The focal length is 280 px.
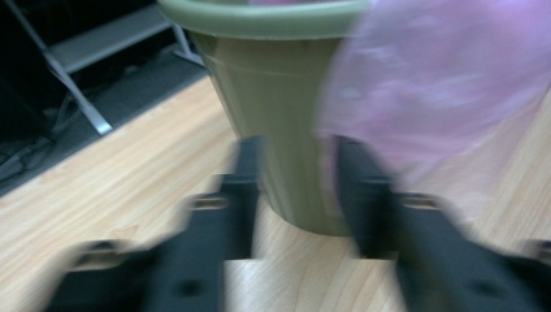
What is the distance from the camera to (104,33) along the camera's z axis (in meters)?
1.664

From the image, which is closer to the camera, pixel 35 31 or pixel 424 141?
pixel 424 141

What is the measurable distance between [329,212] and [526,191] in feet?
0.632

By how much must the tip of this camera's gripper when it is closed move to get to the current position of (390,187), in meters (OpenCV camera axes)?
(0.020, 0.001, -0.041)

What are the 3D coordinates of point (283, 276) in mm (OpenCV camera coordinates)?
(7, 98, 231)

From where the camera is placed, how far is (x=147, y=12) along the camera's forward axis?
1.801 metres

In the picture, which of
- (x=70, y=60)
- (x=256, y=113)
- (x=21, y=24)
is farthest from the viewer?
(x=70, y=60)

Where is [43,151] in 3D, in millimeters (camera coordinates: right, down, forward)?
(-1246, -26, 1500)

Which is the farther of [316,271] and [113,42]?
[113,42]

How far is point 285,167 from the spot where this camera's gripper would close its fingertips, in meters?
0.077

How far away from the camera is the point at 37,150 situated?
1.518 metres

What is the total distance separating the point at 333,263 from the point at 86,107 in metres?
1.903

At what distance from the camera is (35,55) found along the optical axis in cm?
151.3

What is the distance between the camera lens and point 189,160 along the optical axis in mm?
344

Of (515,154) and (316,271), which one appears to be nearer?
(316,271)

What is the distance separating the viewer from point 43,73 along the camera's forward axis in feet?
5.193

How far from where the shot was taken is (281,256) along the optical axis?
0.243 meters

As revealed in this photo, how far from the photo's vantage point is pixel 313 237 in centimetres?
25.2

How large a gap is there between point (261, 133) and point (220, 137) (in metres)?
0.206

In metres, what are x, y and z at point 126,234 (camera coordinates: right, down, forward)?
(-0.150, 0.079, 0.282)

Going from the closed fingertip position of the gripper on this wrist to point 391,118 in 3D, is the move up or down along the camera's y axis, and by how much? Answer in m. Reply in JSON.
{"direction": "up", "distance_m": 0.021}

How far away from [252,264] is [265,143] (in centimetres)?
11.9

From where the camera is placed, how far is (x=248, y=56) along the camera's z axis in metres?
0.128

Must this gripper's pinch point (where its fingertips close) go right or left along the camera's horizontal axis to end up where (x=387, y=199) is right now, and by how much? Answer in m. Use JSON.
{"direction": "right", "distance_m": 0.020}

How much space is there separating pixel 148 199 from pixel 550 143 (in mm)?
431

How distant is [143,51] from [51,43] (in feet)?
1.916

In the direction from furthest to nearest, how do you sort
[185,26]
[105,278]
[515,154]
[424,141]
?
[515,154]
[185,26]
[424,141]
[105,278]
